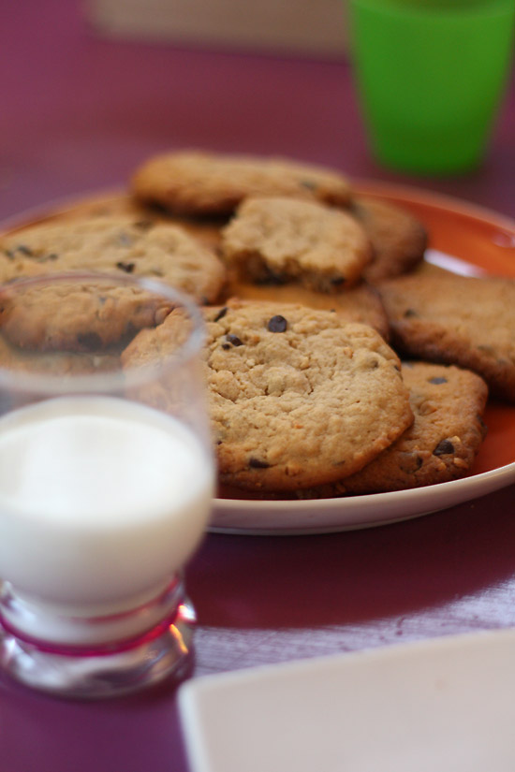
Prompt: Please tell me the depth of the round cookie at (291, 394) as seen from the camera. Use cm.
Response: The depth is 40.1 centimeters.

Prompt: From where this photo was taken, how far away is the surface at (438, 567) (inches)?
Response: Roughly 15.3 inches.

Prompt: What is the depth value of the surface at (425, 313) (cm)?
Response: It's roughly 46.2 centimeters from the lens.

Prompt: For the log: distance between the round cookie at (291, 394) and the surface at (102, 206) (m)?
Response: 0.160 meters

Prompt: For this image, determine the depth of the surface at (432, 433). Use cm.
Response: 40.5 centimeters from the camera.

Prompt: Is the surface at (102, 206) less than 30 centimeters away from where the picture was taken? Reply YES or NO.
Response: NO

